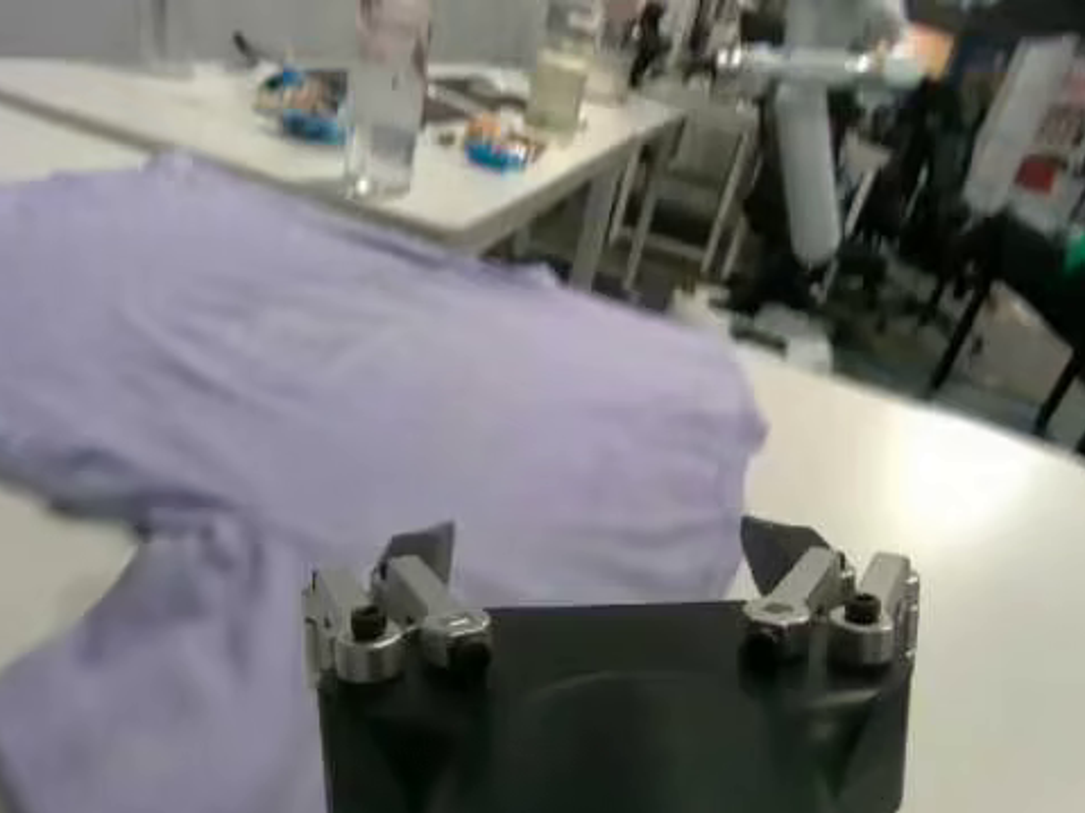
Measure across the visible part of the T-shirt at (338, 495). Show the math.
True size ≈ 27.9 cm
Endpoints: (35, 495), (741, 495)
Size in pixels = 741 − 35 = 706 px
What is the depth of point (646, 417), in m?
0.389
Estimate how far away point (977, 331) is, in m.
2.991
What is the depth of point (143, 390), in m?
0.323
